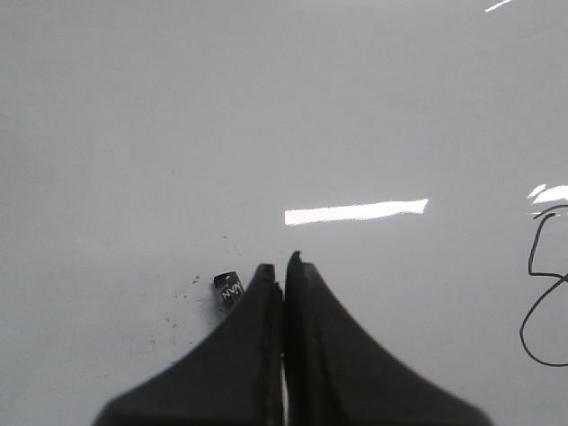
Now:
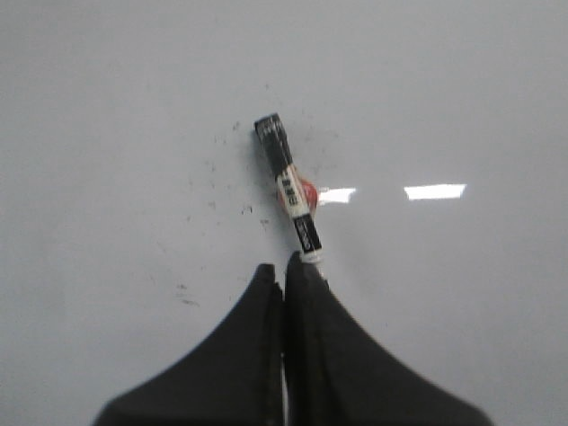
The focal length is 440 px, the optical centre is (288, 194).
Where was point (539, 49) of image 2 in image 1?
[475, 194]
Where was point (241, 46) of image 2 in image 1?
[198, 200]
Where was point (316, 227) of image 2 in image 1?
hidden
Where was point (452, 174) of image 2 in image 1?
[402, 316]
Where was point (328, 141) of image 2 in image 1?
hidden
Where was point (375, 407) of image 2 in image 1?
on the gripper
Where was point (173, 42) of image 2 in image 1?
[131, 199]
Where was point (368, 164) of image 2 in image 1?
hidden
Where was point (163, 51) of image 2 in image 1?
[120, 209]
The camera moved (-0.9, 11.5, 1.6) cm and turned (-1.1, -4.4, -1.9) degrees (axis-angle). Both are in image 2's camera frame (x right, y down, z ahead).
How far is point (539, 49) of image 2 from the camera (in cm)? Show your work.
In image 1: (475, 194)
Lens distortion: small
With the camera's turn undone = (475, 194) rotated by (1.1, 4.4, 1.9) degrees = (516, 192)
Parallax in y = 192 − 49 = 143 px
Pixels from centre = 192 − 194 = -2 px
Depth = (focal length × move down − pixels from centre × move ahead) ÷ parallax = (440 × 11.5 − (-2) × 1.6) ÷ 143 = (5060 − (-3.2)) ÷ 143 = 5063.2 ÷ 143 = 35.4 cm
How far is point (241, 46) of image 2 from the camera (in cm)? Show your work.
In image 1: (198, 200)
Lens distortion: small
With the camera's turn undone = (198, 200) rotated by (1.1, 4.4, 1.9) degrees = (233, 189)
Parallax in y = 189 − 46 = 143 px
Pixels from centre = 189 − 194 = -5 px
Depth = (focal length × move down − pixels from centre × move ahead) ÷ parallax = (440 × 11.5 − (-5) × 1.6) ÷ 143 = (5060 − (-8)) ÷ 143 = 5068 ÷ 143 = 35.4 cm
